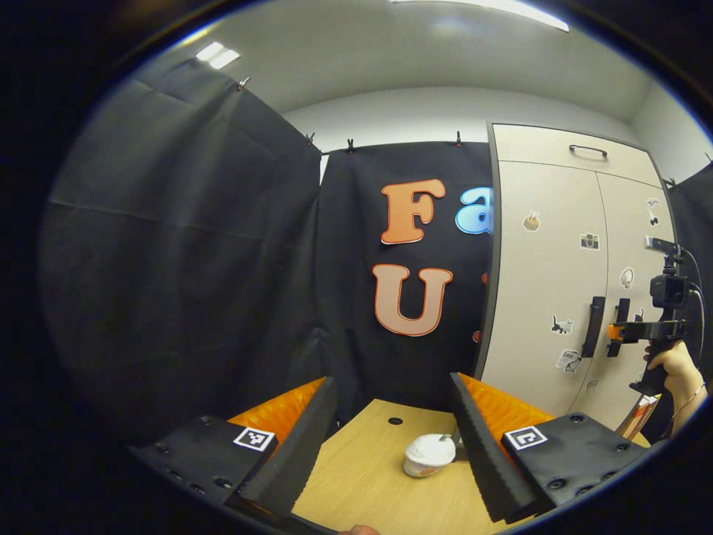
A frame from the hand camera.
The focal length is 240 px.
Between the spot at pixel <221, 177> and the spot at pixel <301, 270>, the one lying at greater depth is the spot at pixel <301, 270>.
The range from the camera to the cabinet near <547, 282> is 35 centimeters.
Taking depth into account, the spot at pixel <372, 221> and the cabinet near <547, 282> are 85 centimeters apart.
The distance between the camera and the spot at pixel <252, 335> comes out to 74 centimeters.
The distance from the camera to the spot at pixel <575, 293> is 32 centimeters.
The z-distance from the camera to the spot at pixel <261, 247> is 80 centimeters.
